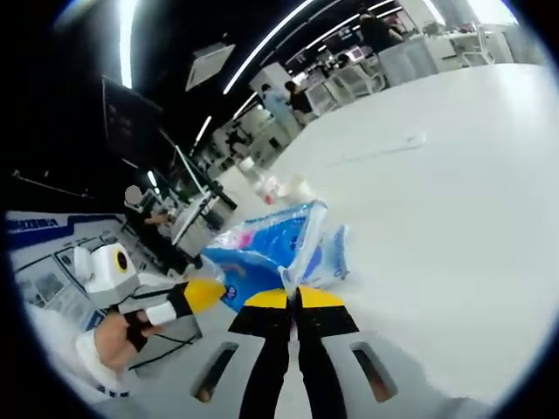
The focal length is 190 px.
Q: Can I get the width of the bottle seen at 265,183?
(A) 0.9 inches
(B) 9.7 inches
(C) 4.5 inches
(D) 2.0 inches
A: D
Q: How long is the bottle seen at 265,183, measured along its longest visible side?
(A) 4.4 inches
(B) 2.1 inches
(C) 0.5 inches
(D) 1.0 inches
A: A
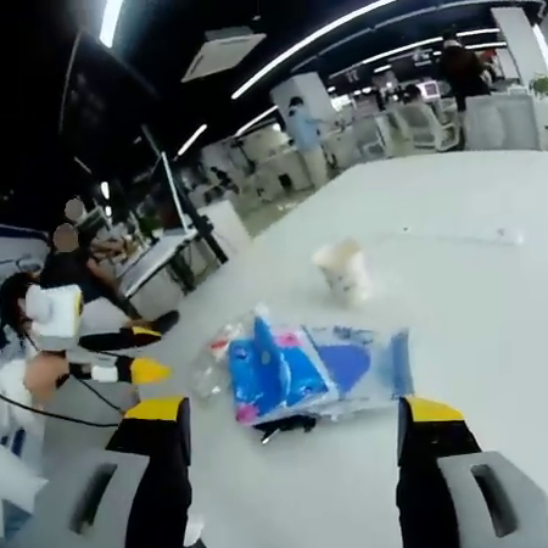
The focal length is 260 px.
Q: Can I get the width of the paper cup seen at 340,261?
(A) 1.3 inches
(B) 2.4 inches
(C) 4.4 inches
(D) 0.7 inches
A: B
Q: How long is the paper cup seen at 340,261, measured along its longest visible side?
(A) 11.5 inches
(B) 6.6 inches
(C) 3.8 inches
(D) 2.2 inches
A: C
